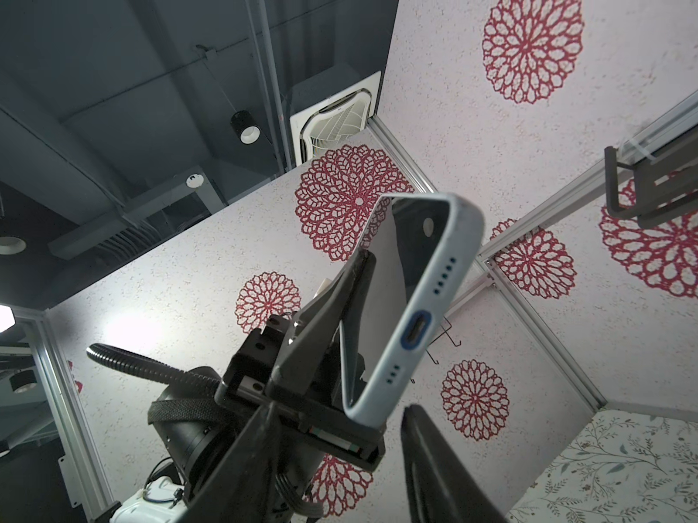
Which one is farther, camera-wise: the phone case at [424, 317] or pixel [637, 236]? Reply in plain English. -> For the phone case at [424, 317] versus pixel [637, 236], the deeper object is pixel [637, 236].
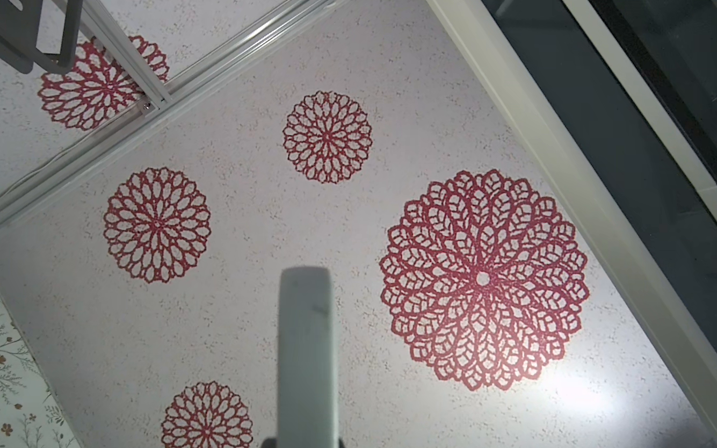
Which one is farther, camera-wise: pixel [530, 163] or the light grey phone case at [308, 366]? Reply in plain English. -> For pixel [530, 163] versus the light grey phone case at [308, 366], the deeper object is pixel [530, 163].
